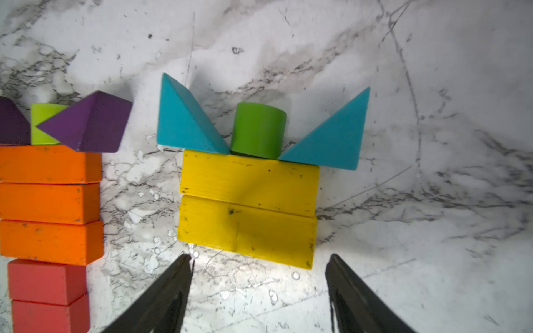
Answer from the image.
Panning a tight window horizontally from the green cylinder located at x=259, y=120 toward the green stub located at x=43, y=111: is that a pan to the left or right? Left
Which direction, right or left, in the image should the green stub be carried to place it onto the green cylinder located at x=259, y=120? Right
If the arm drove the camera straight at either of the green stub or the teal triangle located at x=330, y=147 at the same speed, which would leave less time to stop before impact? The teal triangle
